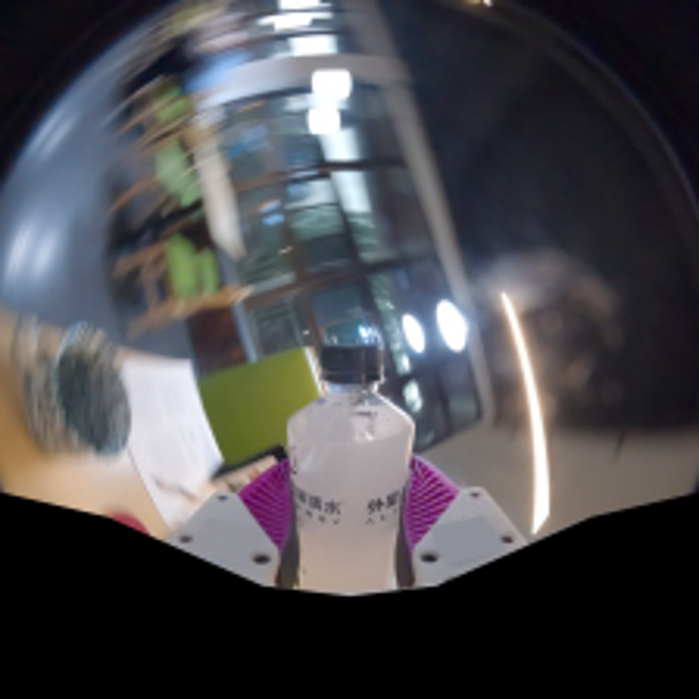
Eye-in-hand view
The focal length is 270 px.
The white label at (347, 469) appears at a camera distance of 3.8 inches.
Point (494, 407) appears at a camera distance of 126.6 inches.
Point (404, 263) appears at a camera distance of 124.0 inches.
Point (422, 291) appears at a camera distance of 126.8 inches.
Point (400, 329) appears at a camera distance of 125.3 inches.
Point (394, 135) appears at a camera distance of 109.1 inches.
